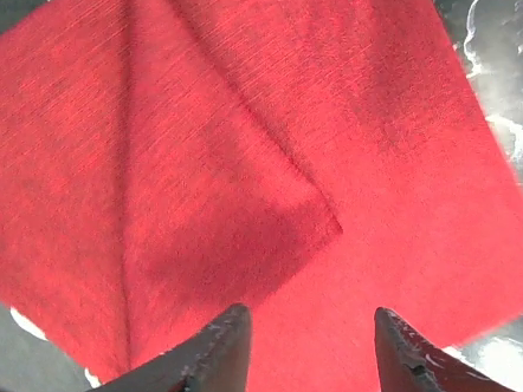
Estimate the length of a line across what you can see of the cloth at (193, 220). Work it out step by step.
Actual size: about 24.0 cm
Edges: (42, 326), (449, 42)
Size in pixels = sqrt((449 - 42)^2 + (326 - 42)^2) = 496 px
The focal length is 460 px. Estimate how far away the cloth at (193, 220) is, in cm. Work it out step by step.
Depth = focal length * actual size / size in pixels = 460 * 24.0 / 496 = 22.3 cm
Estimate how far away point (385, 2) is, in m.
0.210
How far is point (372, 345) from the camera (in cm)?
26.9
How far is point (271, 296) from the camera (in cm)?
24.3
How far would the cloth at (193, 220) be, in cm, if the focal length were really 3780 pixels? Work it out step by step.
Depth = focal length * actual size / size in pixels = 3780 * 24.0 / 496 = 182.9 cm
